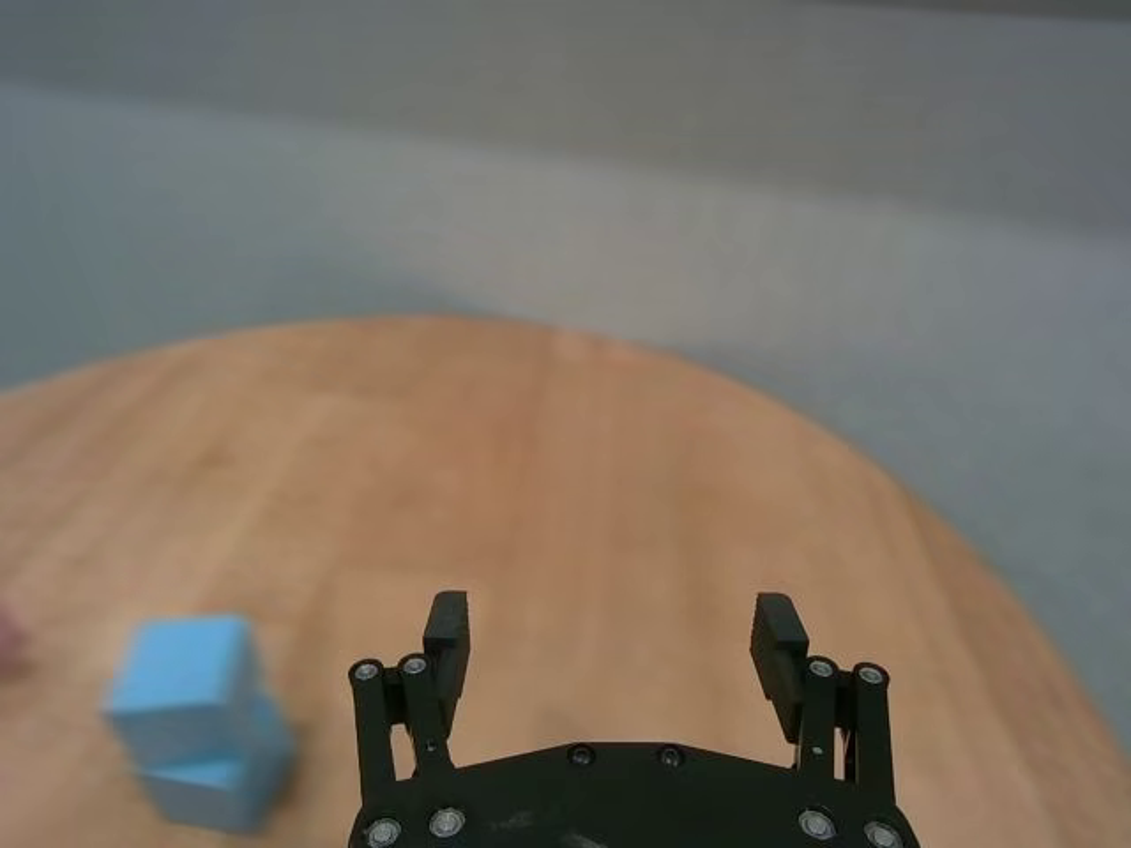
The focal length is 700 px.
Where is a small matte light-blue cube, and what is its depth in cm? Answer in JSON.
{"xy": [186, 684], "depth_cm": 19.2}
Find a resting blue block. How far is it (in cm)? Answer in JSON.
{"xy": [225, 794], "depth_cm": 20.1}
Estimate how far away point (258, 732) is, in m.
0.216
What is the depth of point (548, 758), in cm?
11.3
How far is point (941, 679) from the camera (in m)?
0.269
